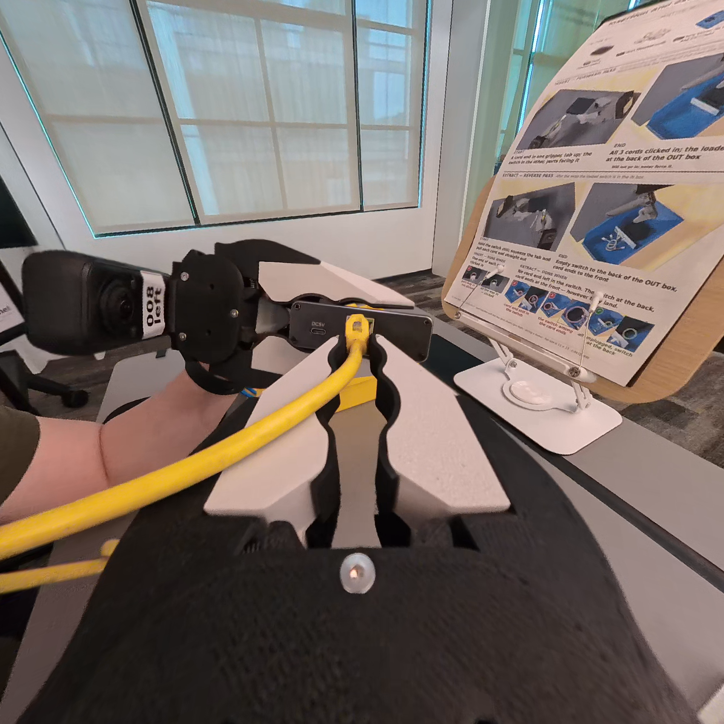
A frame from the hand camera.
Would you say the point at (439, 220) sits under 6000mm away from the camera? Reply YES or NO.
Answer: YES.
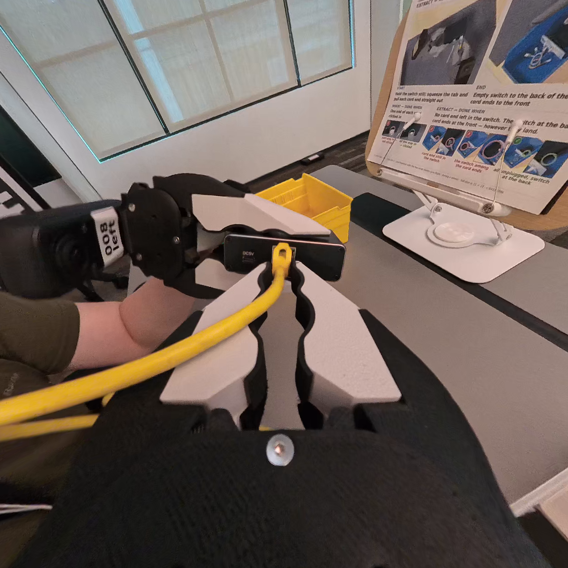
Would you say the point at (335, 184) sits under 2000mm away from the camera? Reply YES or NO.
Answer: YES.
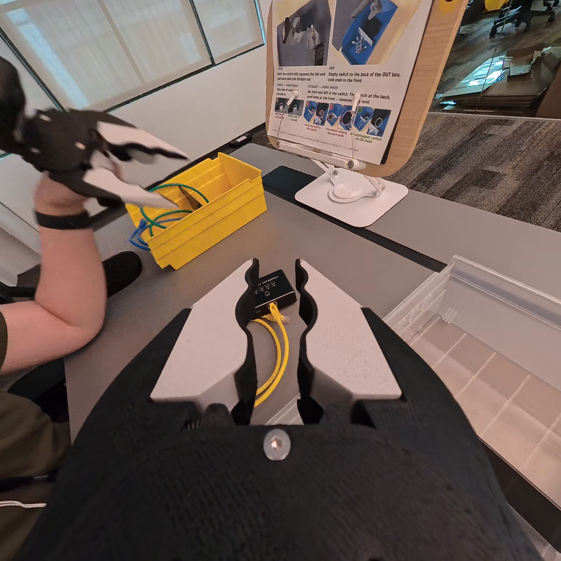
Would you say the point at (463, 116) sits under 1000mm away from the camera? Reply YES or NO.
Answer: NO.
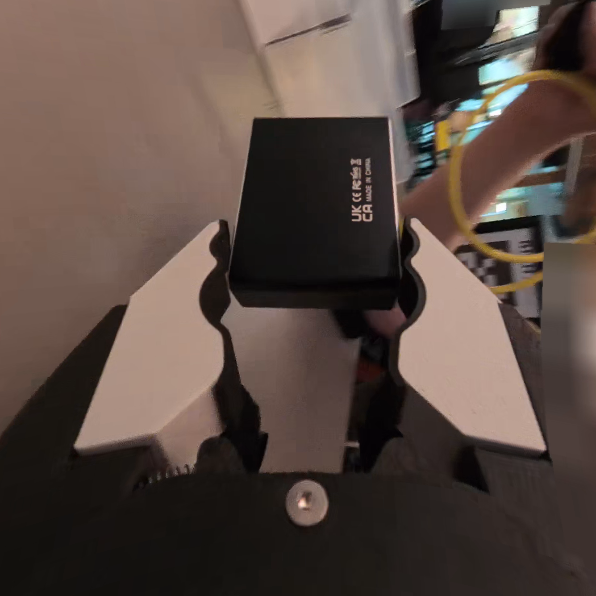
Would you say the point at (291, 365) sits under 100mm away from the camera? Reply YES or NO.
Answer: NO.
